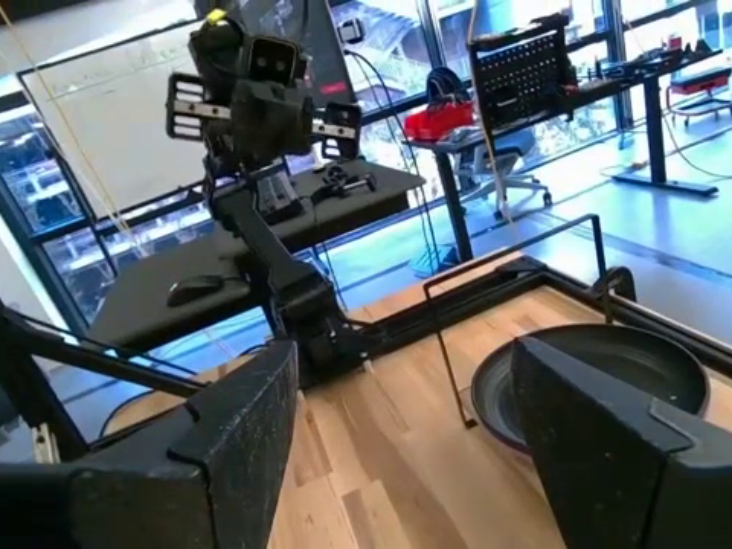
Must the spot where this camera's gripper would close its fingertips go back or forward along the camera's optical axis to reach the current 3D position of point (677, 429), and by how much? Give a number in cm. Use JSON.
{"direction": "back", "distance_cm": 4.3}

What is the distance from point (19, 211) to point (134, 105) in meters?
1.075

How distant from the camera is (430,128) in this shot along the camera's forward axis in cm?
270.7

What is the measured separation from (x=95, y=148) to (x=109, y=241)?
0.614 m

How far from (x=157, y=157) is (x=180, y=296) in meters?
2.370

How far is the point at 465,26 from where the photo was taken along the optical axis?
3.513 m

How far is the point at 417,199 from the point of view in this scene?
110.5 cm

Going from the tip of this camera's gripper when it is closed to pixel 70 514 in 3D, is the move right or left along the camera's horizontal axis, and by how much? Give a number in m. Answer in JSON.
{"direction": "left", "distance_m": 0.031}

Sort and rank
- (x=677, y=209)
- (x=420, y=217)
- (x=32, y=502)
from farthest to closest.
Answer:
(x=420, y=217)
(x=677, y=209)
(x=32, y=502)

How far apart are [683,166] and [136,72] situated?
11.759 ft

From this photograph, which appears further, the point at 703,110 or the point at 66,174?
the point at 703,110

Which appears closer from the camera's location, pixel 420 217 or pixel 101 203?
pixel 101 203

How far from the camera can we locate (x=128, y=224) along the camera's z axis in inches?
124.24

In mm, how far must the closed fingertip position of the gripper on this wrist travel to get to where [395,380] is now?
581

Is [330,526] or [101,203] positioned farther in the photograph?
[101,203]

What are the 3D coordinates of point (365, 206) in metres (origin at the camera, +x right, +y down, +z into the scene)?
(-0.002, -0.140, 1.024)

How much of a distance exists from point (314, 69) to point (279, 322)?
61.9 cm

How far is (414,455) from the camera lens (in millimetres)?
540

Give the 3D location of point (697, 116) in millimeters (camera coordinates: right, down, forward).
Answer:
(2678, -1275, 3997)

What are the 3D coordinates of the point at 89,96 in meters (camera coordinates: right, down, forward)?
(-1.627, -1.043, 2.870)

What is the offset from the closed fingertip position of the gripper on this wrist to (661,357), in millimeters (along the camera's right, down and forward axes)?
(268, 59, 355)

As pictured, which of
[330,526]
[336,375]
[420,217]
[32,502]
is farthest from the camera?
[420,217]

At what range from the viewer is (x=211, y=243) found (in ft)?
4.375

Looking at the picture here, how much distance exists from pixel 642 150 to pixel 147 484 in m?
4.403

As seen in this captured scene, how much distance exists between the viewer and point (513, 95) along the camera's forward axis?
2.280 metres

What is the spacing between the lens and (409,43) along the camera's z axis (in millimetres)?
3460

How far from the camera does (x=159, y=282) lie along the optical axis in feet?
3.902
